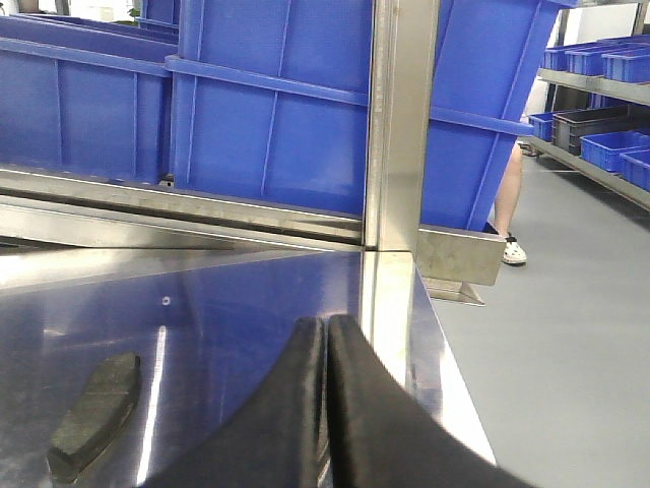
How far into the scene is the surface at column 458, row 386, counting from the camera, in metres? 0.39 m
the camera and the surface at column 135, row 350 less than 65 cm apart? yes
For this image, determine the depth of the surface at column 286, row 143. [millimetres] 676 mm
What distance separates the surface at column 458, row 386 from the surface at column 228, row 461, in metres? 0.35 m
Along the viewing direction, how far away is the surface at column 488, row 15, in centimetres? 63 cm
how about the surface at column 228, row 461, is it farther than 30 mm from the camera yes
